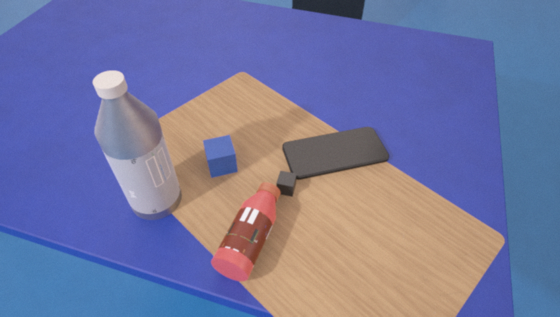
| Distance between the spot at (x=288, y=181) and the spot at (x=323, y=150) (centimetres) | 9.2 |
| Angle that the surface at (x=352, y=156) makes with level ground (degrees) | 0 |
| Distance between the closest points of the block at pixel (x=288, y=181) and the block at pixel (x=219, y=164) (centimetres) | 6.5 |
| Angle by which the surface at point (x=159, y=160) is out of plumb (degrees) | 0 |
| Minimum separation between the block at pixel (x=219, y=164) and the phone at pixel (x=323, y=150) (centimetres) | 7.6 |
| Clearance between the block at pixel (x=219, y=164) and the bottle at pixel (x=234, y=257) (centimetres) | 5.7 |
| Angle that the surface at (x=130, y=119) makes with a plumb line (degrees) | 28 |
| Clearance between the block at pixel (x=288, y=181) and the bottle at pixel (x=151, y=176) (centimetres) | 13.3 |
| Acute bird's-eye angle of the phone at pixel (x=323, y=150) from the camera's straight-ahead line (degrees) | 75 |
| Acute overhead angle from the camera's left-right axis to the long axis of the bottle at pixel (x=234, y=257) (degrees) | 69 |
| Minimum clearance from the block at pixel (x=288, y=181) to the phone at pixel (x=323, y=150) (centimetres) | 0.7 |
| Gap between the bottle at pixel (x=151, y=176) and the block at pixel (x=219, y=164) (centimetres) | 4.7 |
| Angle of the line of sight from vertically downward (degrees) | 41 |
